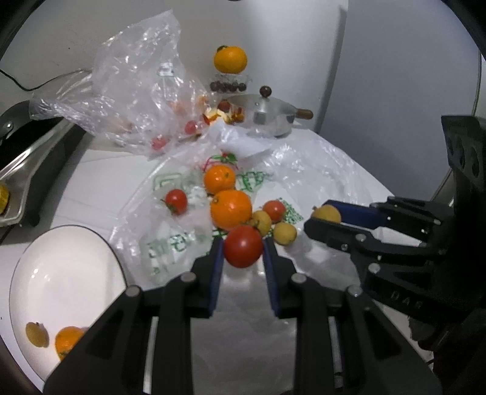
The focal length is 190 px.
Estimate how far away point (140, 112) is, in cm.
26.0
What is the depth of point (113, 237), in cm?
15.6
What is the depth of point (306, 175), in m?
0.26
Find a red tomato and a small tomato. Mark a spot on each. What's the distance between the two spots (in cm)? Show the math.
Red tomato: at (243, 246), depth ≈ 10.6 cm
Small tomato: at (176, 200), depth ≈ 19.7 cm
Difference in the image plane ≈ 7.7 cm
Depth difference = 19.7 - 10.6 = 9.1 cm
Straight-line distance = √(difference in the image plane² + depth difference²) = √(7.7² + 9.1²) = 11.9 cm
